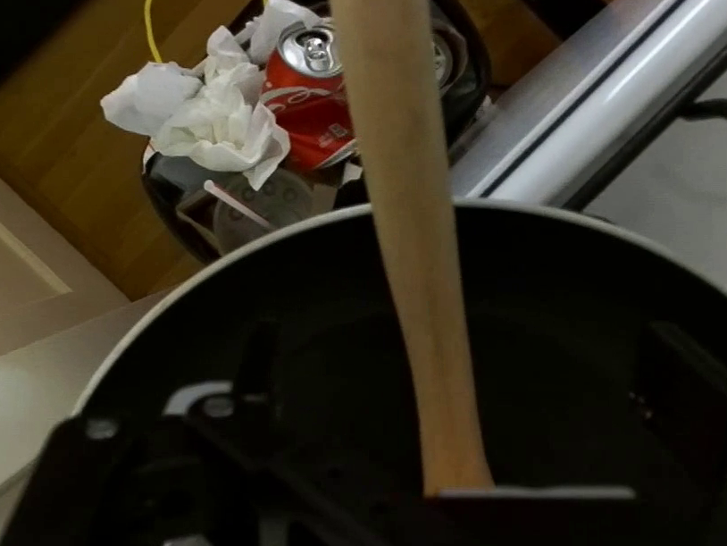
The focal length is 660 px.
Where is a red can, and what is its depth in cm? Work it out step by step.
Location: (304, 88)
Edge pixels: (290, 28), (316, 168)
Apparent size = √((316 - 290)² + (168 - 28)²) = 142 px
Physical size ≈ 10.4 cm
Depth = focal length × physical size / apparent size = 660 × 10.4 / 142 = 48.3 cm
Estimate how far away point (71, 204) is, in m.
1.190
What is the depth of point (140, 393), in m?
0.208
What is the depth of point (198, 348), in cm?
20.9
